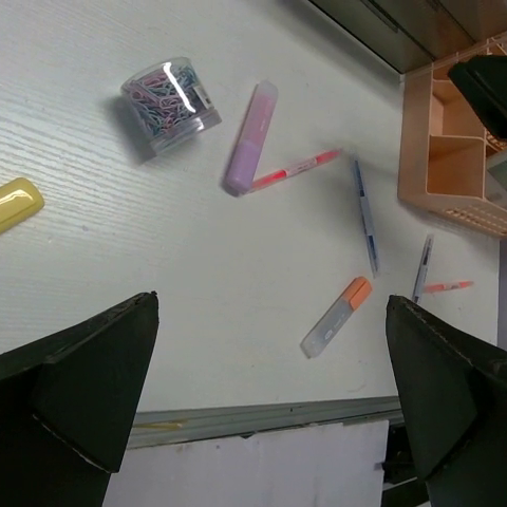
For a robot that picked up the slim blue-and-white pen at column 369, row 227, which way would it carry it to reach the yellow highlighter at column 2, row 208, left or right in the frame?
left

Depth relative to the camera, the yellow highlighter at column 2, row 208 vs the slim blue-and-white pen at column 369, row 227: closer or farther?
closer

